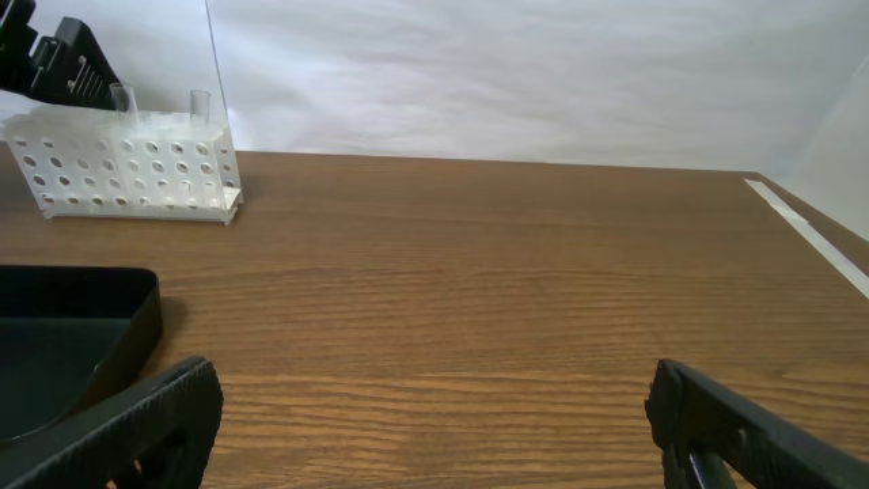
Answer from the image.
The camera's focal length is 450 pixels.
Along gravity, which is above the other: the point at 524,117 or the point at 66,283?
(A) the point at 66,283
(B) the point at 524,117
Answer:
B
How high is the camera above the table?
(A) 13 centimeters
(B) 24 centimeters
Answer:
B
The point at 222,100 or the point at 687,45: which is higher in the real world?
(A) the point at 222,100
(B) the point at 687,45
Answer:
B
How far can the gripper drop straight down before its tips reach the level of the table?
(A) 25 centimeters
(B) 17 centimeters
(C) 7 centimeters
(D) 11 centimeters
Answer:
B
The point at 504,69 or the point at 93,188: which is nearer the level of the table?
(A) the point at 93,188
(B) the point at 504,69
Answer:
A
